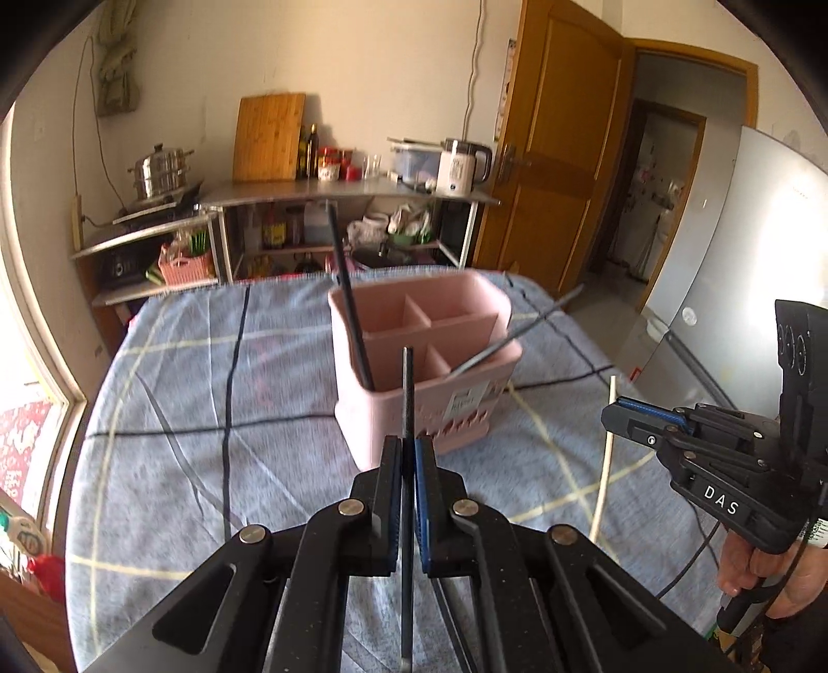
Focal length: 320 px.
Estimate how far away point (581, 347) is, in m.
0.474
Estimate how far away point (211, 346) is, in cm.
37.5
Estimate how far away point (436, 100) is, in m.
1.191
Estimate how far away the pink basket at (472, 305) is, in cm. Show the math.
Physical span ≈ 17.1 cm
Edges: (406, 278), (443, 452)
Span in the image = √((443 − 406)² + (452 − 278)²) = 178 px
Depth = focal length × physical span / span in the image = 320 × 17.1 / 178 = 30.7 cm
